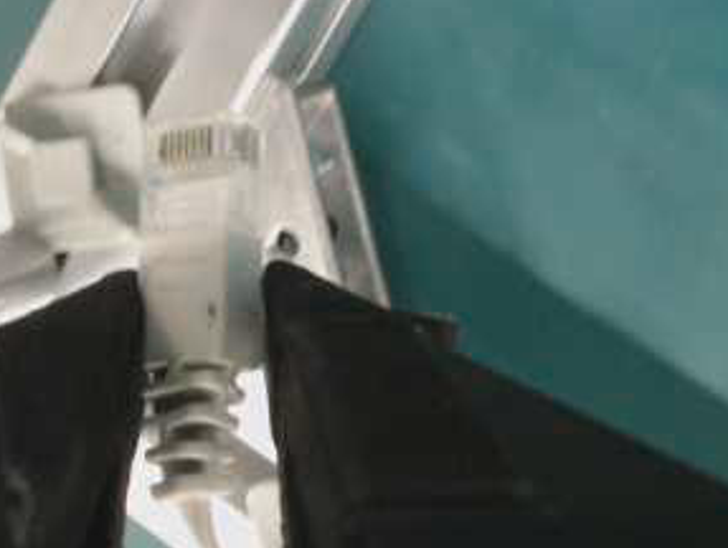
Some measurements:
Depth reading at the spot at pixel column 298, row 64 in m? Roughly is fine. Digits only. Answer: 0.21
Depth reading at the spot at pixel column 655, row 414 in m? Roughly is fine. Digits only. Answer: 0.22
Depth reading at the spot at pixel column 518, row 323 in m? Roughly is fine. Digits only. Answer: 0.23
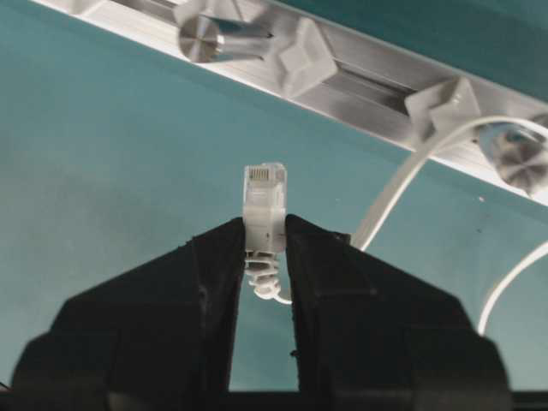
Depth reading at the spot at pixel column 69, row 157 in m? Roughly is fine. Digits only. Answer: 0.25
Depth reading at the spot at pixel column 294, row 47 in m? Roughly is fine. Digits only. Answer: 0.18
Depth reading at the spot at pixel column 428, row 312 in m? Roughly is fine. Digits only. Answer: 0.08
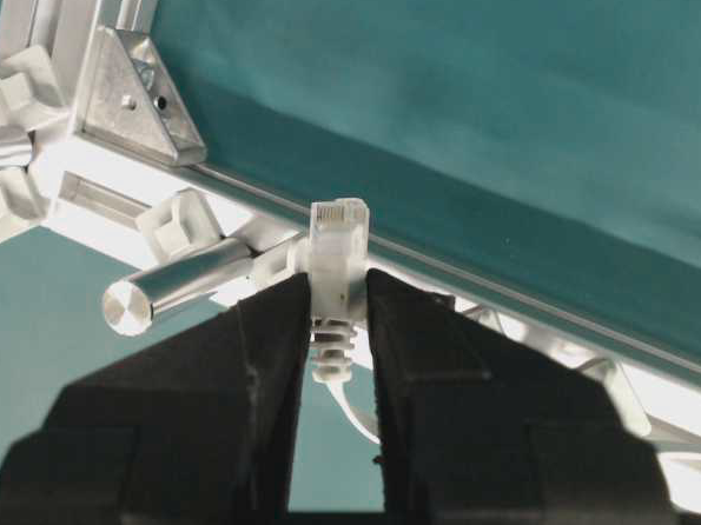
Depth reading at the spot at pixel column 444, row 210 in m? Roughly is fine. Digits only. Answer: 0.22
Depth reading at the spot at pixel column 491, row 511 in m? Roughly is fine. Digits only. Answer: 0.07
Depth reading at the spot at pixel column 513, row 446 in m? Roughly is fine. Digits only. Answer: 0.08
